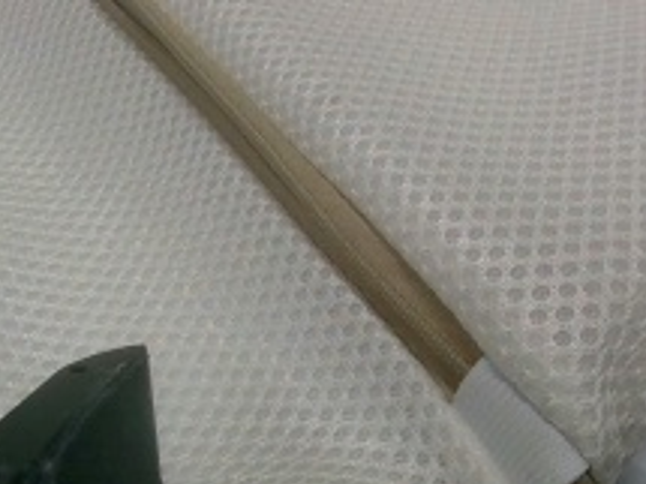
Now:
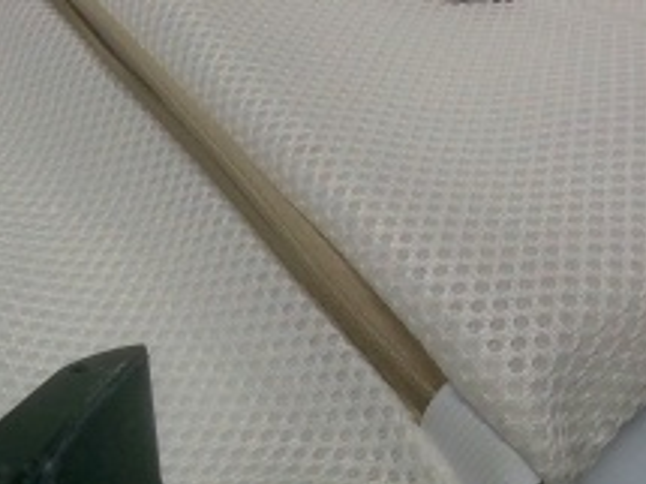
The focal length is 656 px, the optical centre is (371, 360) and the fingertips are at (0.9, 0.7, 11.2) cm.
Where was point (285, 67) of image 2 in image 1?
[301, 12]
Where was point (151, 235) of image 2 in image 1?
[157, 197]
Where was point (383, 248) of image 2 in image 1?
[411, 208]
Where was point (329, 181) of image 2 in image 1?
[350, 136]
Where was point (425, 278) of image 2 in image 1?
[458, 241]
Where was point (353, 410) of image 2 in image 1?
[377, 386]
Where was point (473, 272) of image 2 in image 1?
[512, 235]
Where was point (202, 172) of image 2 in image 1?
[211, 128]
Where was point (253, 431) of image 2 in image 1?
[269, 409]
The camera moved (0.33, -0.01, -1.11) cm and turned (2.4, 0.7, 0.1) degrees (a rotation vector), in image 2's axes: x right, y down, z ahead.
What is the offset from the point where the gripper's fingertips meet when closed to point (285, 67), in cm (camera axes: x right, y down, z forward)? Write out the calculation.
Same point in image 1: (301, 12)
Lens distortion: small
Without the rotation = (301, 12) rotated by (-2.4, -0.7, -0.1) degrees = (294, 46)
Shift in y = 46 - 67 = -21 px
Pixels from centre = 46 - 360 = -314 px
Depth = (focal length * move down - pixels from centre * move ahead) / shift = (656 * (-0.01) - (-314) * (-1.11)) / (-21) = (-6.56 - 348.54) / (-21) = -355.1 / (-21) = 16.9 cm
Right of the camera = (x - centre x) * depth / focal length = (285 - 371) * 16.9 / 656 = -2.2 cm
Down from the camera = (y - centre y) * depth / focal length = (67 - 360) * 16.9 / 656 = -7.5 cm
From the fingertips = (right, down, depth) - fingertips = (-2.2, -7.5, 16.9) - (0.9, 0.7, 11.2) = (-3.1, -8.2, 5.7) cm
If I closed now, would that point be between the fingertips? no
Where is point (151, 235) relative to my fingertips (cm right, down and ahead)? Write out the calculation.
Same point in image 1: (157, 197)
Lens distortion: small
Without the rotation = (157, 197) rotated by (-2.4, -0.7, -0.1) degrees = (150, 226)
Shift in y = 226 - 235 = -9 px, too small to triangulate
Estimated depth ≈ 15.4 cm
Right of the camera = (x - centre x) * depth / focal length = (151 - 371) * 15.4 / 656 = -5.2 cm
Down from the camera = (y - centre y) * depth / focal length = (235 - 360) * 15.4 / 656 = -2.9 cm
From the fingertips = (right, down, depth) - fingertips = (-5.2, -2.9, 15.4) - (0.9, 0.7, 11.2) = (-6.1, -3.6, 4.2) cm
If I closed now, would that point be between the fingertips? no
